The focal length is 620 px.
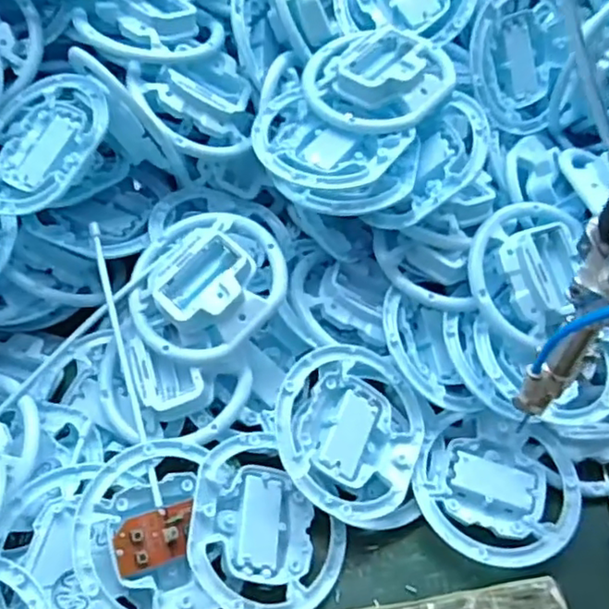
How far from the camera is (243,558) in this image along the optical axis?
1.166 feet

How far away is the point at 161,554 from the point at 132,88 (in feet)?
0.989

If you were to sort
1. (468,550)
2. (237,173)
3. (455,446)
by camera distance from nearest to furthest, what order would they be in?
(468,550) → (455,446) → (237,173)

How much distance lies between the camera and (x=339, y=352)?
39.7 centimetres

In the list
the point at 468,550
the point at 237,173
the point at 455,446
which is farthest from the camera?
the point at 237,173

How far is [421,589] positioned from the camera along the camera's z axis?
14.68 inches

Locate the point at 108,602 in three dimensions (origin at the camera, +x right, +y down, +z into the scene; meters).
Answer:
(-0.104, 0.158, 0.328)

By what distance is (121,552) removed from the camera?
0.343 m

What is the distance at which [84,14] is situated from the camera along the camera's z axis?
17.13 inches

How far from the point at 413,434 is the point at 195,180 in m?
0.249

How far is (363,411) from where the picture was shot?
15.67 inches

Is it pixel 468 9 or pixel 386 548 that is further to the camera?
pixel 468 9

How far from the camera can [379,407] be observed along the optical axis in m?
0.406

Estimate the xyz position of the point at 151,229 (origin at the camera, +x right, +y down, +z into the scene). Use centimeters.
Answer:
(-10.9, -5.3, 44.2)

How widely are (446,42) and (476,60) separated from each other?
2.6 cm

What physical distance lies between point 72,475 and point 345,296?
8.20 inches

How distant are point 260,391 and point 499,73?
0.296 metres

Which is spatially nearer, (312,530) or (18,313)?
(312,530)

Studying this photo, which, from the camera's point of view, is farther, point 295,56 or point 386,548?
point 295,56

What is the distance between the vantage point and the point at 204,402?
0.395 m

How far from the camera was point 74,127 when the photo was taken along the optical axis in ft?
1.344

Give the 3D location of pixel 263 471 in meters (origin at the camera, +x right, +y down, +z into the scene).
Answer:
(-0.025, 0.104, 0.384)

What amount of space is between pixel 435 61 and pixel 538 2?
109 mm
